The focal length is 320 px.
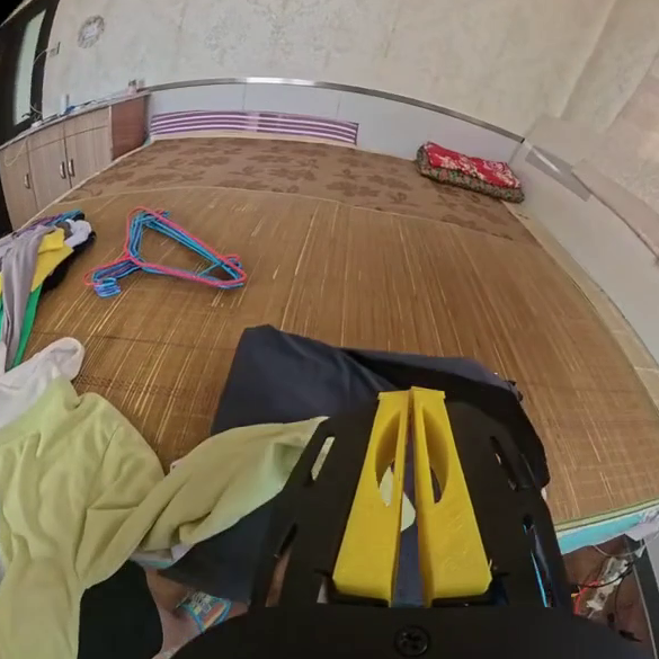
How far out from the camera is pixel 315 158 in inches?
66.02

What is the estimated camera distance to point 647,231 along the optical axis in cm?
79.8

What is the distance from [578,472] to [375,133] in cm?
220.4

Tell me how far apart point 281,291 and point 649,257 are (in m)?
1.298

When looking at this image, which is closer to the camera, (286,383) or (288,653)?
(288,653)

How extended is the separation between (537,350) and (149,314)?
886 mm

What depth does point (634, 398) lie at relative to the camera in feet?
1.866

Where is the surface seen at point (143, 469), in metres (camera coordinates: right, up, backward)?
(-0.258, -0.166, -0.366)

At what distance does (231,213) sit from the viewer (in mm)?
1019

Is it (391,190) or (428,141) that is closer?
(391,190)

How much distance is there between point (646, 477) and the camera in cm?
39.0

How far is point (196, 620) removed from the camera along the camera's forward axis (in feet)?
1.870

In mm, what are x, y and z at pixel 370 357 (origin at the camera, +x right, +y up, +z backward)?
(51, -35, -402)

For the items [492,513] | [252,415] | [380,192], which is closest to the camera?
[492,513]

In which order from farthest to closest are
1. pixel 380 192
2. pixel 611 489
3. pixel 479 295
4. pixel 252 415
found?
pixel 380 192 → pixel 479 295 → pixel 611 489 → pixel 252 415

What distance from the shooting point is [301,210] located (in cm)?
108.1

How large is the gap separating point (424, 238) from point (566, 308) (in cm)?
53.6

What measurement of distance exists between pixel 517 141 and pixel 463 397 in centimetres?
235.8

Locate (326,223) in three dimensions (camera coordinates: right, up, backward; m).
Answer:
(-0.021, 0.341, -1.019)

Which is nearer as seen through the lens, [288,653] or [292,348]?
[288,653]

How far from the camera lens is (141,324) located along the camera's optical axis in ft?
1.976

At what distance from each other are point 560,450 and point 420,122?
215.7cm

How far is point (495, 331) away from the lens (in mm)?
696
